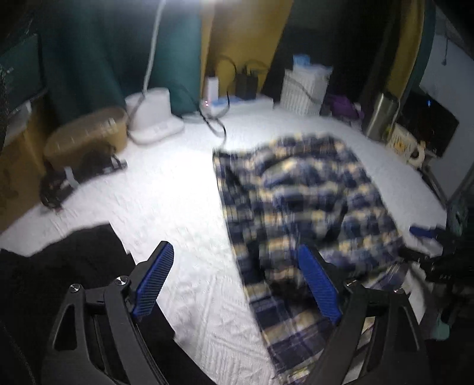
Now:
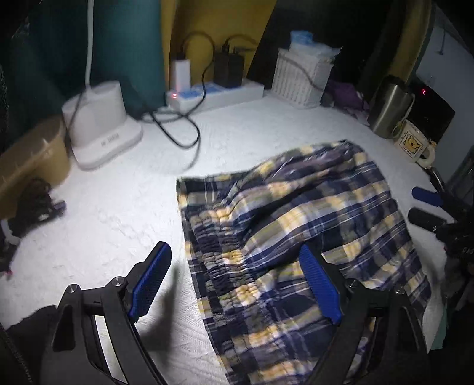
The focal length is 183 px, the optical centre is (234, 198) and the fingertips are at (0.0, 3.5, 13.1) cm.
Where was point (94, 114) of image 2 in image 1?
[150, 108]
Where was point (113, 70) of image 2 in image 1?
[163, 80]
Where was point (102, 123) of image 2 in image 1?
[155, 116]
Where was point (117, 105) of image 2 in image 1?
[166, 105]
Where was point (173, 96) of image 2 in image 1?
[205, 103]
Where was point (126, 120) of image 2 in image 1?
[172, 116]
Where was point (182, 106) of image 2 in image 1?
[212, 111]
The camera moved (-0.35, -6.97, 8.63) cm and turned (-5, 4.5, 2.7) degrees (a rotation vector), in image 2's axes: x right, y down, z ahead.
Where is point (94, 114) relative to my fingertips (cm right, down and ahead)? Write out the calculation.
Match in image 1: (150, 108)
Lens distortion: too large to triangulate
Depth ≈ 15.8 cm
Right of the camera ≈ -17.3 cm
Down from the camera ≈ -10.3 cm
Offset = (right, down, depth) − fingertips = (-17.3, -10.3, 15.8) − (0.0, 3.5, 13.1) = (-17.3, -13.8, 2.7) cm
Is that point where the fingertips would close? no
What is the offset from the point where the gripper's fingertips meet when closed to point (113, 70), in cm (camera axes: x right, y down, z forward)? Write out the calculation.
Match in image 1: (163, 80)
Lens distortion: too large to triangulate
Depth ≈ 15.2 cm
Right of the camera ≈ -15.8 cm
Down from the camera ≈ -16.6 cm
Offset = (right, down, depth) − fingertips = (-15.8, -16.6, 15.2) − (0.0, 3.5, 13.1) = (-15.8, -20.1, 2.1) cm
Is that point where the fingertips would close? no
